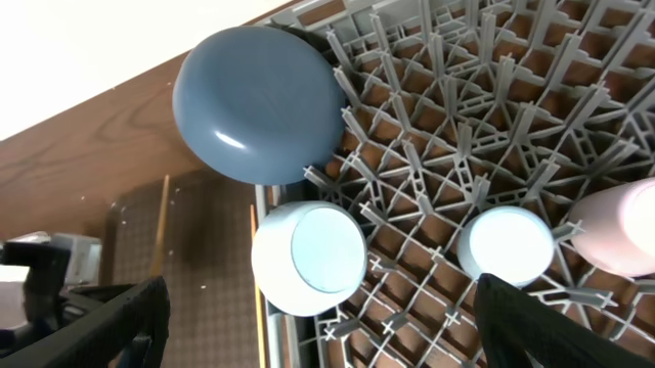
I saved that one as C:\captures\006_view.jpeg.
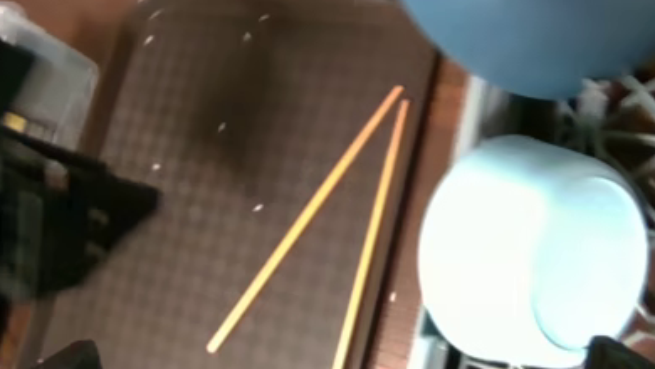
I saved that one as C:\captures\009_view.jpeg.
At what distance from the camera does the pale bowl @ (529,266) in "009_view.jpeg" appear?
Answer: Roughly 22.5 centimetres.
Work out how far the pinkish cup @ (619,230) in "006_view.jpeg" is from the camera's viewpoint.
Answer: Estimated at 23.1 centimetres.
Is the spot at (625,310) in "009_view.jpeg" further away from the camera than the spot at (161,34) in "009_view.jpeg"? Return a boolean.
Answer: False
